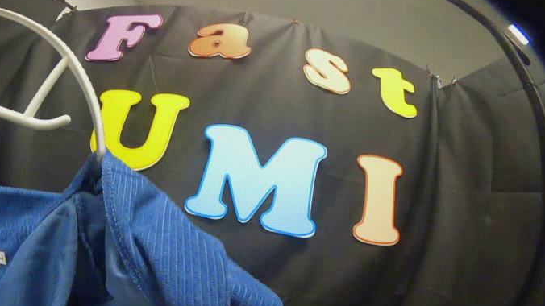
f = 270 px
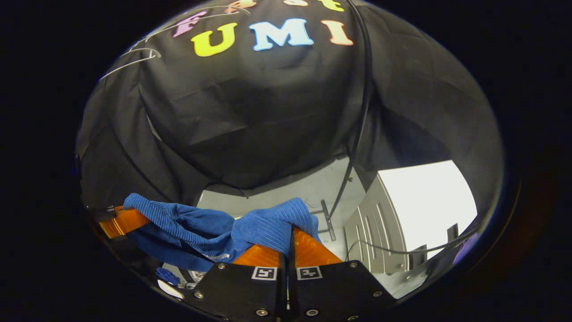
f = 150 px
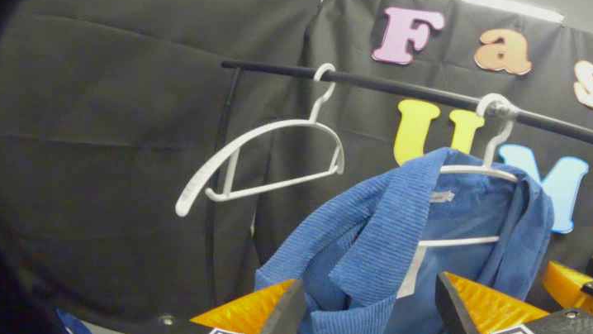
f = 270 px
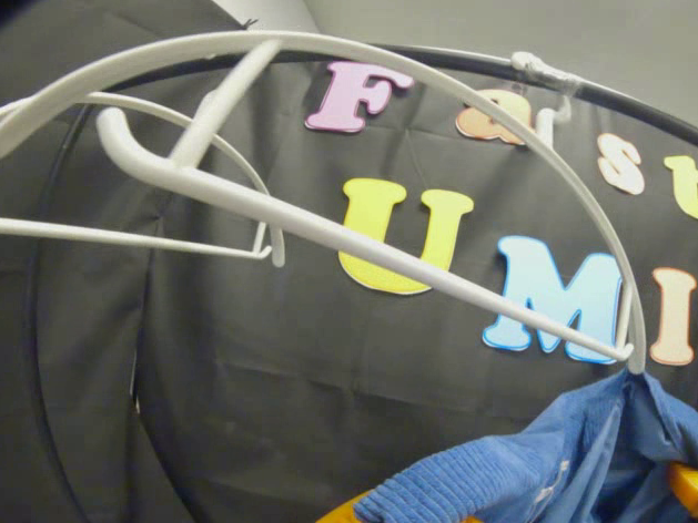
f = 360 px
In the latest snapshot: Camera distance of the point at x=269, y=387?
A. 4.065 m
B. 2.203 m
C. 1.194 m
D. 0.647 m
D.
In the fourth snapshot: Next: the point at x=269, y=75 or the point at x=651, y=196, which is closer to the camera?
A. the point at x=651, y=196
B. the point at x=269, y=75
A.
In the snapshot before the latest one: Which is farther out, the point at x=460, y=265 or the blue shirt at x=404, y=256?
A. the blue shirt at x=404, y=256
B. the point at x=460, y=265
B.
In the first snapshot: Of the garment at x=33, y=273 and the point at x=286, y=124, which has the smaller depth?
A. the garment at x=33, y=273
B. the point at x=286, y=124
A.
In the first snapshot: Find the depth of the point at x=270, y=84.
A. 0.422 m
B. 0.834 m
B.
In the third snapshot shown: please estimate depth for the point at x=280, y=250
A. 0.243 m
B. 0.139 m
A.
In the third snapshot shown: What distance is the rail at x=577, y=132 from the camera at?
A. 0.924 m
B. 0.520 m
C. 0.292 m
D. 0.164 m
D.
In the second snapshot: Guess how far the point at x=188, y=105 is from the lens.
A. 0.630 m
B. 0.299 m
A.
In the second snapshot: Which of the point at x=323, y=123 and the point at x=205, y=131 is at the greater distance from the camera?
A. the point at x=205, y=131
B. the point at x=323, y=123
B.
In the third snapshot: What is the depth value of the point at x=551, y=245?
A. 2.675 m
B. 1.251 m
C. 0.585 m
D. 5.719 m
C.
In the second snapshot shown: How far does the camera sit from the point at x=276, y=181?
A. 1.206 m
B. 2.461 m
A.
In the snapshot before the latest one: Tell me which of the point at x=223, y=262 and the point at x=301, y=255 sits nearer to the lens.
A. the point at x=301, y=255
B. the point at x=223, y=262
A.
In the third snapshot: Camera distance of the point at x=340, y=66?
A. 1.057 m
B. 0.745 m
A.
